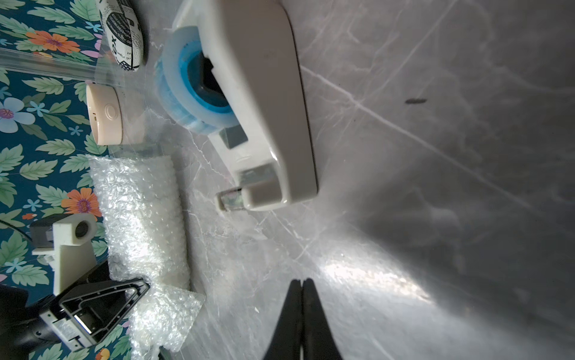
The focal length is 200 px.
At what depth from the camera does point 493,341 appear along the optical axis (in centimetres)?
8.0

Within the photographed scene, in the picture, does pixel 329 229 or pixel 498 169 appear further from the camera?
pixel 329 229

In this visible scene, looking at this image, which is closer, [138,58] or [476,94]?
[476,94]

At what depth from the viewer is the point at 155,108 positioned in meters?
0.301

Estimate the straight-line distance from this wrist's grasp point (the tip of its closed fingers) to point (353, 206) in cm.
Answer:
5.0

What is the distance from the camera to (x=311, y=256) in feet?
0.446

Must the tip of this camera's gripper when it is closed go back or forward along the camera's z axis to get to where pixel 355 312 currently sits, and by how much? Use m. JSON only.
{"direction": "forward", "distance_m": 0.023}

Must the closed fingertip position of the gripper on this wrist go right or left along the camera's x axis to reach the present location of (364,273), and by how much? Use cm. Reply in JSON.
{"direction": "right", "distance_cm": 3.8}

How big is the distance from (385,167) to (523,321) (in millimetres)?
70

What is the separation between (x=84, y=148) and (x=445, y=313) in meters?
0.937

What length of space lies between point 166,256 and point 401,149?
0.288 metres

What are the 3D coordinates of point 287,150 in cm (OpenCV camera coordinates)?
(-0.3, -1.3, 10.9)

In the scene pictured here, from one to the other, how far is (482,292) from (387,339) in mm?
54

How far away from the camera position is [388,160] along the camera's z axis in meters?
0.097

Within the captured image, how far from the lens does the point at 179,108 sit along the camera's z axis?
95 mm

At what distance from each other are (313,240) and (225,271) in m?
0.140

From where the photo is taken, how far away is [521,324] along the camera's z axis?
0.073 metres

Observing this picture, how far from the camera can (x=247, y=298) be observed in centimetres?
19.8

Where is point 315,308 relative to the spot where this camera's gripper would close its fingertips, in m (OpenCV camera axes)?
(0.007, -0.007, -0.023)

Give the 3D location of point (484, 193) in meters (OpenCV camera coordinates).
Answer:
(0.072, 0.006, 0.076)

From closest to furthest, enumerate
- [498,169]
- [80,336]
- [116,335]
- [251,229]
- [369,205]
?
[498,169] → [369,205] → [251,229] → [80,336] → [116,335]

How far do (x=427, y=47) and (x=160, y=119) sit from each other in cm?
32.8

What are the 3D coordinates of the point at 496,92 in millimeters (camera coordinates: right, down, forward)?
(71, -27, 71)

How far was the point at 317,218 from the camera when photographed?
129 mm

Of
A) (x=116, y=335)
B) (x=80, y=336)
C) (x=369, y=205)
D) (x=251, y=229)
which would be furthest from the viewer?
(x=116, y=335)

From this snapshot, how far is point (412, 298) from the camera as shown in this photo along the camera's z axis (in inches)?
3.81
